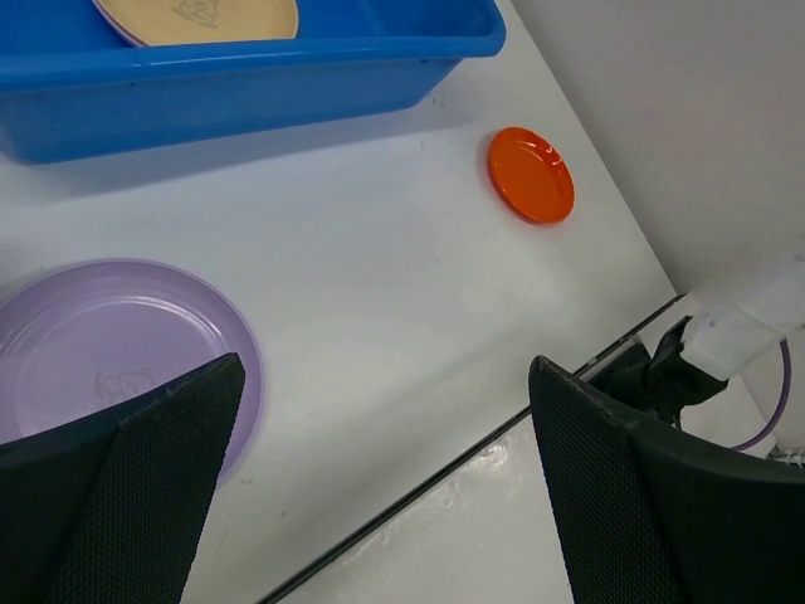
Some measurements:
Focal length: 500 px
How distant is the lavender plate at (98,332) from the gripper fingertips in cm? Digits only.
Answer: 32.1
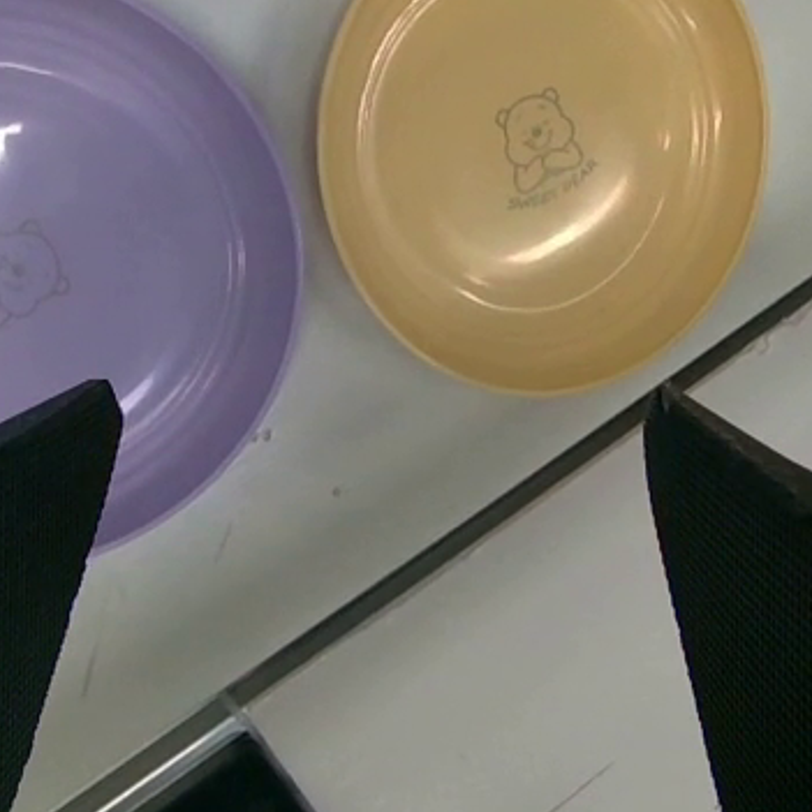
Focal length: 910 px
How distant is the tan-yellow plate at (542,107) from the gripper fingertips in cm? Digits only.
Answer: 24.7
